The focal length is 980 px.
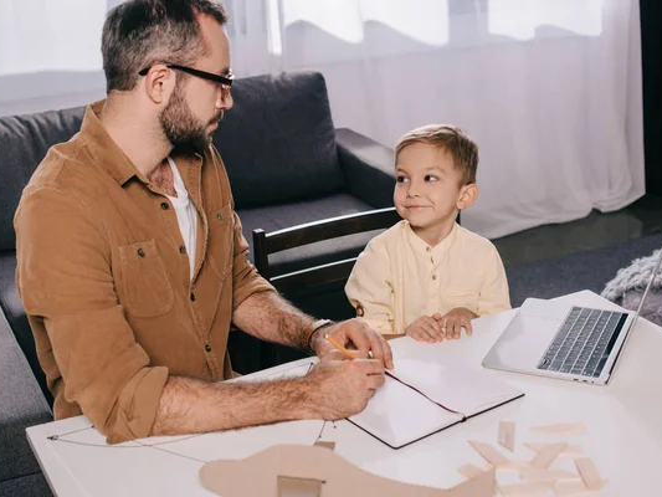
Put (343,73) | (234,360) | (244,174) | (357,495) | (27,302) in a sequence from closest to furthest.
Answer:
1. (357,495)
2. (27,302)
3. (234,360)
4. (244,174)
5. (343,73)

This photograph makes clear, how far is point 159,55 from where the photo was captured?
1.78 metres

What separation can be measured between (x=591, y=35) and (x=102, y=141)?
3.50m

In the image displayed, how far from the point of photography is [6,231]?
3.16 meters

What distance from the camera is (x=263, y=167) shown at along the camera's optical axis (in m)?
3.56

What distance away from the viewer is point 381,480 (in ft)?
4.34

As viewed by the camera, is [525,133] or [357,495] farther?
[525,133]

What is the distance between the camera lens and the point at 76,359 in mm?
1538

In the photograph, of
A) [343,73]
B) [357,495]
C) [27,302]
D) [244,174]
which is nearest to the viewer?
[357,495]

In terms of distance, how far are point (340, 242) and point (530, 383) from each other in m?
1.57

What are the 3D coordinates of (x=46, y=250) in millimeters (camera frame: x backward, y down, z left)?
(-1578, 3, 459)

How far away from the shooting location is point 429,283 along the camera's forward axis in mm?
2048

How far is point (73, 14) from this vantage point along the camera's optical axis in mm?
3531

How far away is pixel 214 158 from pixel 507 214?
2.77 metres

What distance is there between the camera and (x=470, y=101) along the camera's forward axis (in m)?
4.50

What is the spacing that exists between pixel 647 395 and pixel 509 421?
0.82 ft

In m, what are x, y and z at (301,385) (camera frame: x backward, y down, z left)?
(-1.55, 0.22, 0.05)

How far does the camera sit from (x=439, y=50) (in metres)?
4.38

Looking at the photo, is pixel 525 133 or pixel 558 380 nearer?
pixel 558 380

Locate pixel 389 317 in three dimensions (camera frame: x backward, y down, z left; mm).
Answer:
(-2068, 146, -124)

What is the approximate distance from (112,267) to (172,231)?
16cm

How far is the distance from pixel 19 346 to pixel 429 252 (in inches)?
45.4

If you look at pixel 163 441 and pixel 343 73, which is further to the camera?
pixel 343 73
